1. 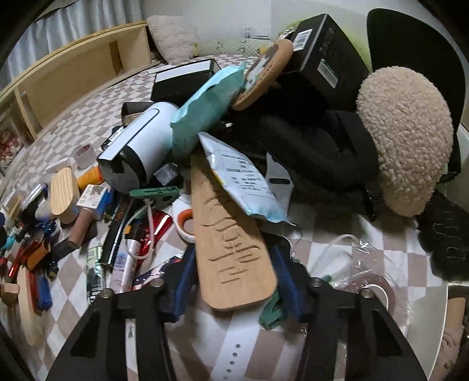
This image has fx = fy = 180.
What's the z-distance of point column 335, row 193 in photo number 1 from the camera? 118 millimeters
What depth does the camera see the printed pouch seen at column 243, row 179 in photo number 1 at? 129 millimeters
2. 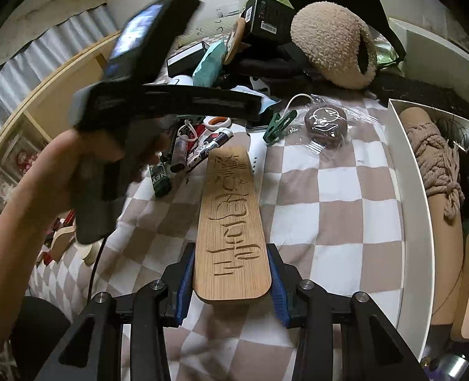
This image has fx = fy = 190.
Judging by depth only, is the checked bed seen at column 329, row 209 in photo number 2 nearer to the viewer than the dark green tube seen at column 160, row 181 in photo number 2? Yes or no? Yes
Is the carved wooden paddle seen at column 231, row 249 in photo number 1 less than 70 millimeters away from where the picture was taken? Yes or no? No
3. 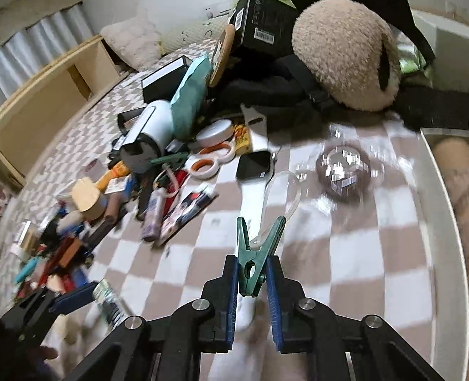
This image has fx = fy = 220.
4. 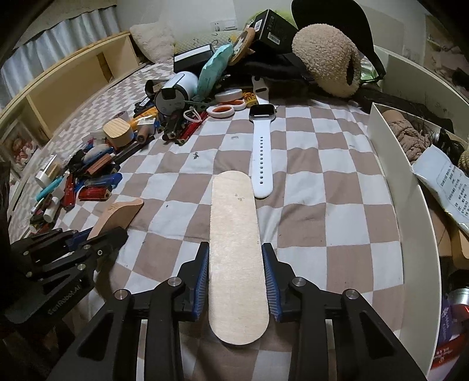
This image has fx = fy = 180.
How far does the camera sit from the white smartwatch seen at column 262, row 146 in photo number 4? 195 millimeters
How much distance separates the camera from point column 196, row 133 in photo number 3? 317 millimeters
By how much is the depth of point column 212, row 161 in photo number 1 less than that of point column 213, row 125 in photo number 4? 118 millimeters
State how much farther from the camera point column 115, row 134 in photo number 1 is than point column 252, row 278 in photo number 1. 169 millimeters
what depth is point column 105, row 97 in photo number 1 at 443 millimeters
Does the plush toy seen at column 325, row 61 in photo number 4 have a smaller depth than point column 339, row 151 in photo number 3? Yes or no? No
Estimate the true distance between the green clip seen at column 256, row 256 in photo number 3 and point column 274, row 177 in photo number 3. 107 millimeters
